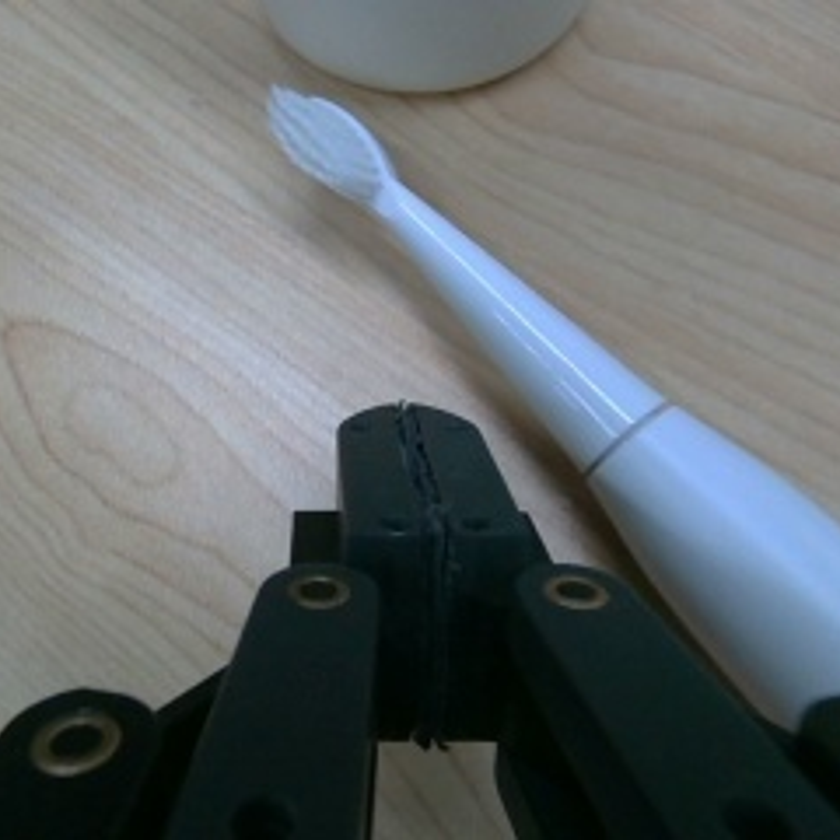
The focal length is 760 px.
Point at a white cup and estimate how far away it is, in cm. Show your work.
Position in the image: (397, 43)
Edge pixels: (288, 45), (551, 45)
Apparent size = 551 - 288 = 263 px
Physical size ≈ 5.1 cm
Distance = focal length * physical size / apparent size = 760 * 5.1 / 263 = 14.7 cm
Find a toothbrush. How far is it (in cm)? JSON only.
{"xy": [817, 628], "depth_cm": 7.9}
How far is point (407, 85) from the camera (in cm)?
14.7
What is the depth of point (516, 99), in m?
0.15
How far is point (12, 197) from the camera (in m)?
0.15
